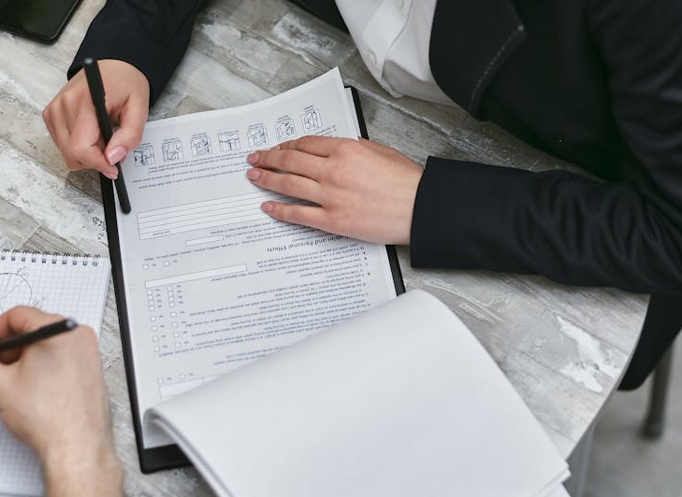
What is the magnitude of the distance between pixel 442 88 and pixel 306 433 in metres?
0.41

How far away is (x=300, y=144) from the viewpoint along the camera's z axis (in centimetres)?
100

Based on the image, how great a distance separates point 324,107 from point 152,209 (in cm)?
22

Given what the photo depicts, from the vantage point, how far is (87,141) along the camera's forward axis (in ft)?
3.10

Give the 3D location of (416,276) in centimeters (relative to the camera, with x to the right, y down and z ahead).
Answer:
(8, 3, 96)

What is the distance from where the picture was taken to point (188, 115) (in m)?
1.04

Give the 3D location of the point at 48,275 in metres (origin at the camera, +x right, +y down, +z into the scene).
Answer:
(-0.29, 0.03, 0.95)

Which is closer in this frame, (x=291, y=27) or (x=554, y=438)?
(x=554, y=438)

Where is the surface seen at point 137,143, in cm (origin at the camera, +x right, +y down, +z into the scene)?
(-21, -11, 99)

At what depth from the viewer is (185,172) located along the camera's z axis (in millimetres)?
1004

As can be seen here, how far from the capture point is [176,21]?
3.47 ft

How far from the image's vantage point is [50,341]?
865 mm

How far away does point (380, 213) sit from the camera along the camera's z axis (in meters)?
0.95

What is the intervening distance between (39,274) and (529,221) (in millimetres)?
488

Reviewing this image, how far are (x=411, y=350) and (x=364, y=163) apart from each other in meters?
0.23

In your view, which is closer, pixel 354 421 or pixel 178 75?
pixel 354 421

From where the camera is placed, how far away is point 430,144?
3.40ft

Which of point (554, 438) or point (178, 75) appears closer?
point (554, 438)

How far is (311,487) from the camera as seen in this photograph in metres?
0.79

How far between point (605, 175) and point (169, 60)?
49 centimetres

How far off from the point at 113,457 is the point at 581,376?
441 millimetres
